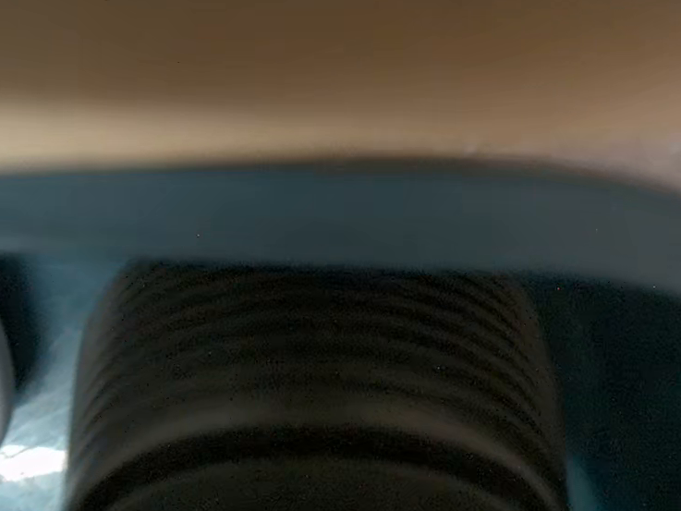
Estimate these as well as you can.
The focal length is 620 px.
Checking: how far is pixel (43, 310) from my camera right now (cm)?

around 10.1 centimetres

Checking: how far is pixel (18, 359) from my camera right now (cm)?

around 10.4 centimetres

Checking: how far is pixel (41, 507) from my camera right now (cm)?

around 11.5 centimetres

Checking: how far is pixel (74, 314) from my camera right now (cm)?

around 10.2 centimetres

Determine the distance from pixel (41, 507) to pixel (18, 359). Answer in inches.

around 1.2 inches

